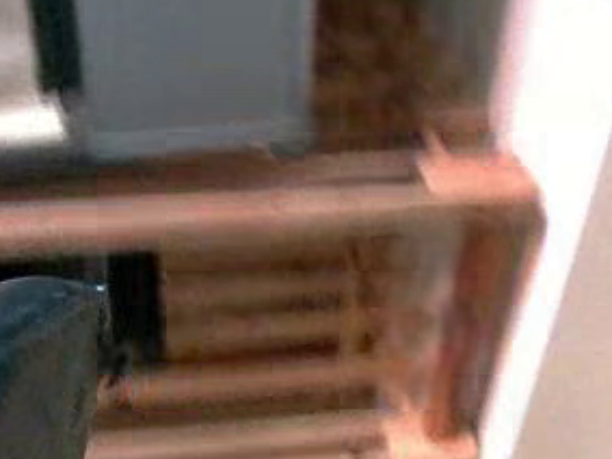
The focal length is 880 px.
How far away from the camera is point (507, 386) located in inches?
18.44

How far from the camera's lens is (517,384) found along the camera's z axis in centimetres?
45.2

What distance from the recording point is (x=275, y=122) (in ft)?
1.230

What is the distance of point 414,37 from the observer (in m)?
0.508

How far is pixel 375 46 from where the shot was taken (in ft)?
1.660

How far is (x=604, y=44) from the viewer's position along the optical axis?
12.97 inches

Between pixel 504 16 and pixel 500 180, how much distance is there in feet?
0.259

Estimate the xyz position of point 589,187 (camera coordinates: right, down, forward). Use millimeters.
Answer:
(117, -17, 355)

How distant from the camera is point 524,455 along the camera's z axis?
48.6cm

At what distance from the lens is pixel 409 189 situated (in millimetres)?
391

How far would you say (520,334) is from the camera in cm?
43.8

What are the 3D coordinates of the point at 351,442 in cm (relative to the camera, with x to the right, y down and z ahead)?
(2.9, 13.5, 54.9)

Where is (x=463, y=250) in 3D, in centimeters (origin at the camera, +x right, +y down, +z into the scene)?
(7.9, 1.0, 43.4)
